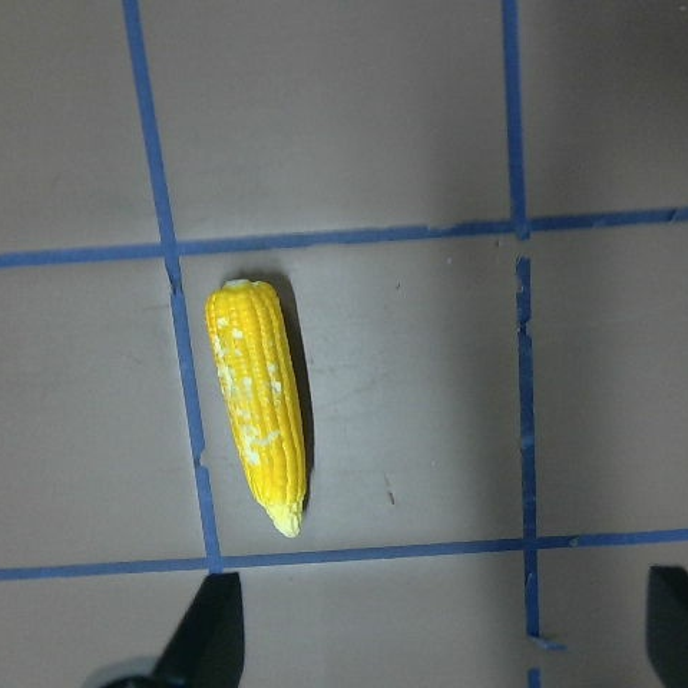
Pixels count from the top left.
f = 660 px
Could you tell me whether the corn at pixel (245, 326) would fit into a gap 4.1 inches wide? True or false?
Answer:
True
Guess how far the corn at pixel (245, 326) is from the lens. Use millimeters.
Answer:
Approx. 415 millimeters
